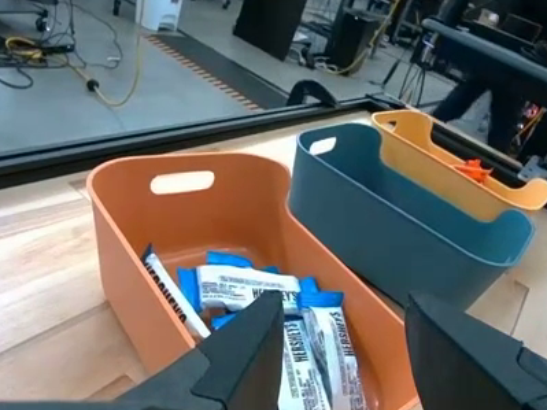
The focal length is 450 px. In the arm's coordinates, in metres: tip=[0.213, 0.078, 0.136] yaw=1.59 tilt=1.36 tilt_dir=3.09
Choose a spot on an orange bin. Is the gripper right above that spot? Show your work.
Orange bin: pixel (124, 255)
Spot straight below the gripper: below the picture
Error right in the picture ≈ -0.075 m
Error up in the picture ≈ 0.089 m
Picture right, in the arm's axes = (cos(yaw), sin(yaw)) = (cos(1.59), sin(1.59)) = (-0.019, 1.000)
Picture up, in the arm's axes = (-sin(yaw), cos(yaw)) = (-1.000, -0.019)
Move = error right × picture right + error up × picture up = -0.075 × (-0.019, 1.000) + 0.089 × (-1.000, -0.019) = (-0.088, -0.077) m
Target = tip + move = (0.213, 0.078) + (-0.088, -0.077) = (0.125, 0.001) m
Length of the move = √((-0.088)² + (-0.077)²) = 0.117 m
Lined up (within 0.02 m)? 0.117 ≥ 0.02, so no
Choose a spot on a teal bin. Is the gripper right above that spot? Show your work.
Teal bin: pixel (413, 235)
Spot straight below the gripper: below the picture
Error right in the picture ≈ 0.099 m
Error up in the picture ≈ 0.191 m
Picture right, in the arm's axes = (cos(yaw), sin(yaw)) = (cos(1.59), sin(1.59)) = (-0.019, 1.000)
Picture up, in the arm's axes = (-sin(yaw), cos(yaw)) = (-1.000, -0.019)
Move = error right × picture right + error up × picture up = 0.099 × (-0.019, 1.000) + 0.191 × (-1.000, -0.019) = (-0.193, 0.095) m
Target = tip + move = (0.213, 0.078) + (-0.193, 0.095) = (0.020, 0.173) m
Length of the move = √((-0.193)² + 0.095²) = 0.215 m
Lined up (within 0.02 m)? 0.215 ≥ 0.02, so no
